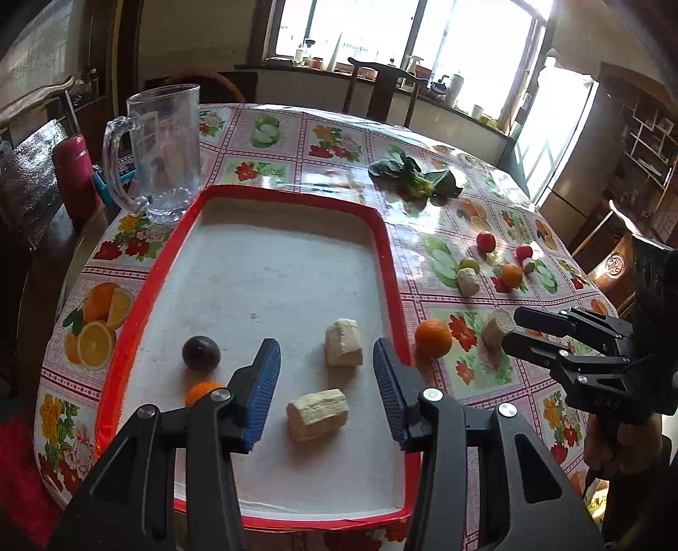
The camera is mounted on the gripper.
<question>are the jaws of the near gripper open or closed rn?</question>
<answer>Open, nothing between them</answer>
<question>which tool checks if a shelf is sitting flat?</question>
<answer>A spirit level</answer>
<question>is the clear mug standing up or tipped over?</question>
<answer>It's standing upright on the table.</answer>
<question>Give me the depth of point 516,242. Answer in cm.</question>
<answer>40.2</answer>
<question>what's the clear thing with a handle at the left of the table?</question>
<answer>It's a see-through mug.</answer>
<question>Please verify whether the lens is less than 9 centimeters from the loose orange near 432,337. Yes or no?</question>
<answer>no</answer>
